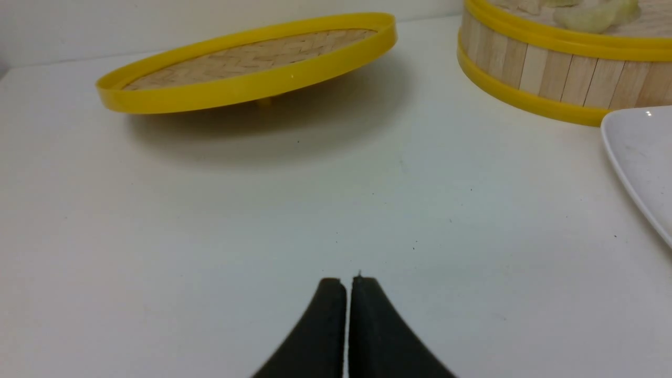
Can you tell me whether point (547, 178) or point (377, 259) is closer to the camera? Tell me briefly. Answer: I'd say point (377, 259).
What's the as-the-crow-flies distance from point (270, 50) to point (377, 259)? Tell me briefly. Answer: Around 30.3 cm, point to point.
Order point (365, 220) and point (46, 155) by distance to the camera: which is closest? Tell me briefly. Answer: Point (365, 220), by the look of it.
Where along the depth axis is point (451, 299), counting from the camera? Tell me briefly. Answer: It's about 27.7 cm away.
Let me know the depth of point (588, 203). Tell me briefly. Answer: I'd say 32.7 cm.
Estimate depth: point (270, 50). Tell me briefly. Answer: It's 51.1 cm away.
